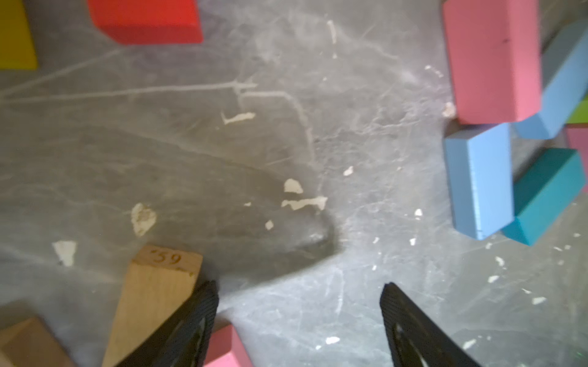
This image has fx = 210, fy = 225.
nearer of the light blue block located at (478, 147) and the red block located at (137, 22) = The red block
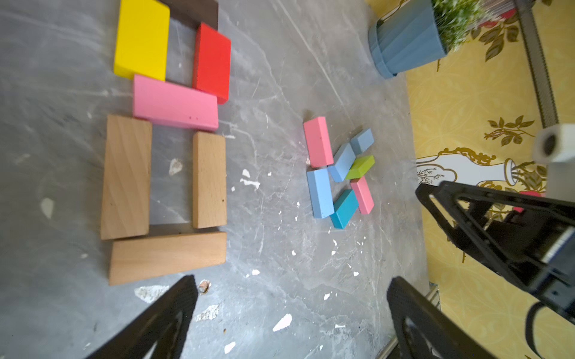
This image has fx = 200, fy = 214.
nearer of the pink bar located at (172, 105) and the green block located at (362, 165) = The pink bar
